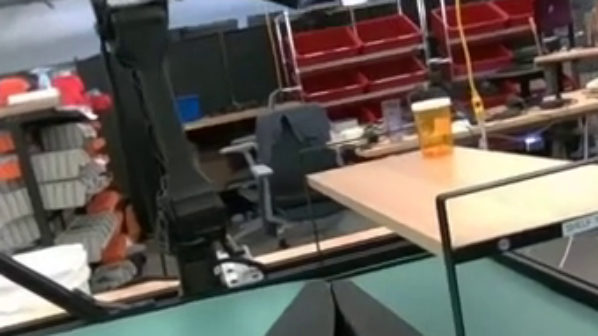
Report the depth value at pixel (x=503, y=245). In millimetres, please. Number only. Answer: 360
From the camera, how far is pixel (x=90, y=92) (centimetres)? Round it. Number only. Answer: 389
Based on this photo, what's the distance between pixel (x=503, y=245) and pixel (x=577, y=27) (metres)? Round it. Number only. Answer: 4.42
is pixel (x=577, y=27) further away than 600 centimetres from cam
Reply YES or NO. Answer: NO
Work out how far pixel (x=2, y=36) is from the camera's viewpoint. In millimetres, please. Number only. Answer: 4471
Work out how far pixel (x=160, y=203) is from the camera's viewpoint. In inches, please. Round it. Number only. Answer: 29
